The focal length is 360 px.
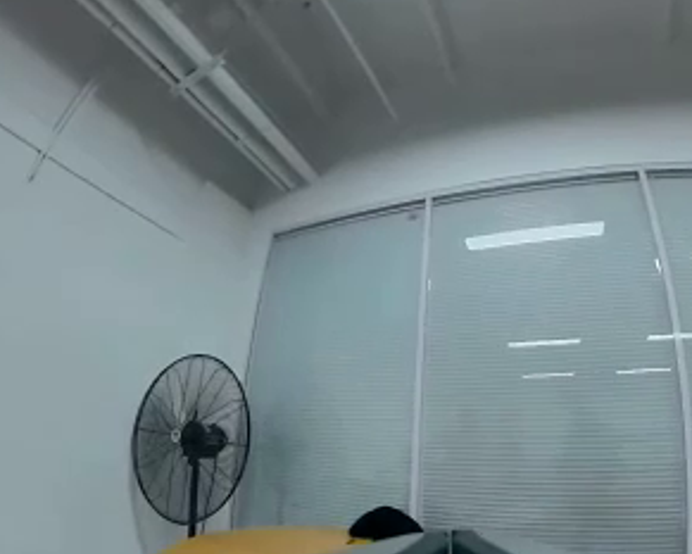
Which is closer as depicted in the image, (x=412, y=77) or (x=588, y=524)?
(x=588, y=524)

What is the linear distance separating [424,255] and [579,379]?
3.031ft

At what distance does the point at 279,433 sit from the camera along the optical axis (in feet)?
5.677

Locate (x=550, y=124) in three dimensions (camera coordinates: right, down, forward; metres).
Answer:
(1.019, -0.862, 1.696)

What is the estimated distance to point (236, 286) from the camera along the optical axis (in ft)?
7.720

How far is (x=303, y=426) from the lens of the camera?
167.3 centimetres

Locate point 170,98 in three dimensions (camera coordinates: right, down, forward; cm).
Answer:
(-107.7, -108.5, 215.7)

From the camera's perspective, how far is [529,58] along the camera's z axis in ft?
6.671

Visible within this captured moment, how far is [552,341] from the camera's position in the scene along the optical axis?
4.001 feet

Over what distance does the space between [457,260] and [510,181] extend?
479 mm

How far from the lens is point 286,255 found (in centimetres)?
227.2

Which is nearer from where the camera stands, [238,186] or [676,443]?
[676,443]

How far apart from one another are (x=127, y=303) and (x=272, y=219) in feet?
3.472

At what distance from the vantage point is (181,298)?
2009 millimetres

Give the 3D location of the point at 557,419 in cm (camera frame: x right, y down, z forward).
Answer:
(76.1, 50.6, 107.7)

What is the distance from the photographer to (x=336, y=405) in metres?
1.624

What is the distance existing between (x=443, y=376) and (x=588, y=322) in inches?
25.15

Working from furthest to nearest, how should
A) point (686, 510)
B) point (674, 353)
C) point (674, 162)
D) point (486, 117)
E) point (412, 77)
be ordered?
1. point (412, 77)
2. point (486, 117)
3. point (674, 162)
4. point (674, 353)
5. point (686, 510)

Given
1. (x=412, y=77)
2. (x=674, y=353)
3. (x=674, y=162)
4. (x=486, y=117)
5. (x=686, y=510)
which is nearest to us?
(x=686, y=510)

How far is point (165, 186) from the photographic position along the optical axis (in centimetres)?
206.5

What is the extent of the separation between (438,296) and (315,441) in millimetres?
898

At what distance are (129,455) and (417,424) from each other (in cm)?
137.0

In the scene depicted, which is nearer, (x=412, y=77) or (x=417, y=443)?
(x=417, y=443)
